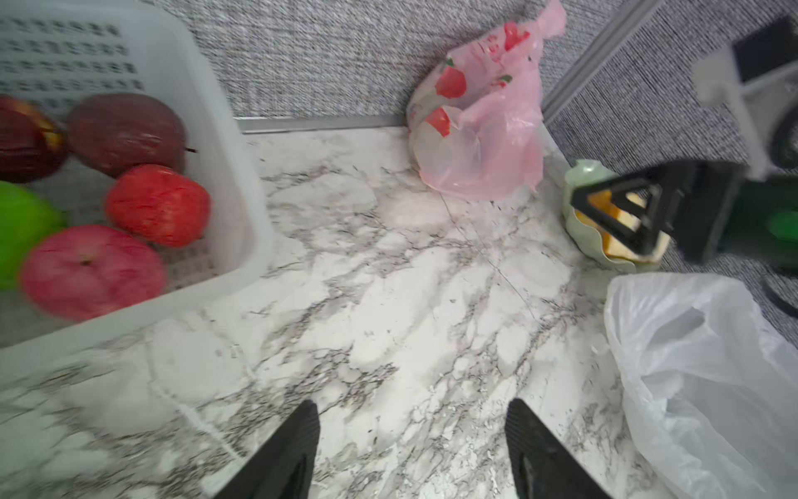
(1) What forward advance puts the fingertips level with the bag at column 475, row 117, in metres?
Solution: 0.333
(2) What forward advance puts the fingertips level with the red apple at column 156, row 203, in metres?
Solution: 0.149
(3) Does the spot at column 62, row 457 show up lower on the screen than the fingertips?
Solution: yes
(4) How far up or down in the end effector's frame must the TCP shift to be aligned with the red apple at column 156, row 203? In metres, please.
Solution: up: 0.023
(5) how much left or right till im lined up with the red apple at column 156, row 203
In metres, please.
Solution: left: 0.197
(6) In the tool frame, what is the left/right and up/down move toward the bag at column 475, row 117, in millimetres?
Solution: right: 87, then up: 73
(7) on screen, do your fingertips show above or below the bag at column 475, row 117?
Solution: below
